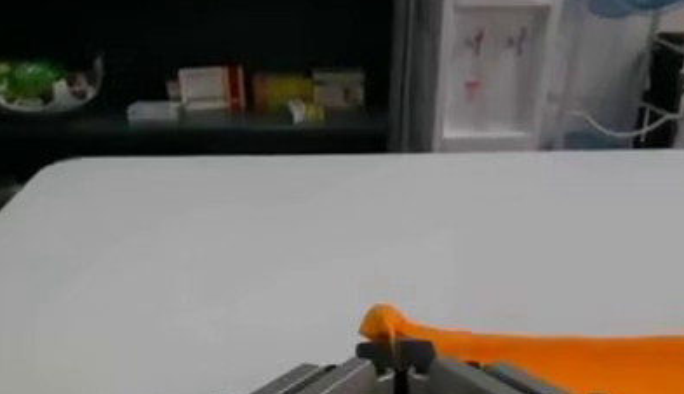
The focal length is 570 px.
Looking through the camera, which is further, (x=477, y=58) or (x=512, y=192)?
(x=477, y=58)

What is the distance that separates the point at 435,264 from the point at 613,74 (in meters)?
1.751

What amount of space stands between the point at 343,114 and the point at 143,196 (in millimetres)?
1240

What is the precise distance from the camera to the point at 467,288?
12.52 inches

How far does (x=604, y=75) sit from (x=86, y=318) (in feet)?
6.140

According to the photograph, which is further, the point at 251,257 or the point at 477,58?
the point at 477,58

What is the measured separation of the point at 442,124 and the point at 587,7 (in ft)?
1.651

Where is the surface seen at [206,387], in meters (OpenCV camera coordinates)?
(-0.060, 0.085, 0.254)

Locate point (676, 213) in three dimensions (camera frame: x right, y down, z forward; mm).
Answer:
(238, 12, 395)

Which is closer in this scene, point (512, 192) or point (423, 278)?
point (423, 278)

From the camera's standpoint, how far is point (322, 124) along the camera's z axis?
1540 millimetres

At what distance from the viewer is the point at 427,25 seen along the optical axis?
1.463m

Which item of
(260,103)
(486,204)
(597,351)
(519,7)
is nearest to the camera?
(597,351)

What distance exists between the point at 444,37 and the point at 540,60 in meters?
0.262

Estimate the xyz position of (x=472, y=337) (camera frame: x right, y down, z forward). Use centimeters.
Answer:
(6.3, 6.7, 27.1)

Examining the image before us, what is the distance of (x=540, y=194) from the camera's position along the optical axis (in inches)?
16.68

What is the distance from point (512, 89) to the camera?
1.473 metres

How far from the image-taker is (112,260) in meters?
0.346

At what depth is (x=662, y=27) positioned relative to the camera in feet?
5.837

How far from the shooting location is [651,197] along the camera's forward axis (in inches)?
16.43

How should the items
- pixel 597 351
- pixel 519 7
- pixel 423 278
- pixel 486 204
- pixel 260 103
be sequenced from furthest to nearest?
1. pixel 260 103
2. pixel 519 7
3. pixel 486 204
4. pixel 423 278
5. pixel 597 351

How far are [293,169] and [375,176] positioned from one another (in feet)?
0.219

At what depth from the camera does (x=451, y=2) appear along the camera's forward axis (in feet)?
4.350
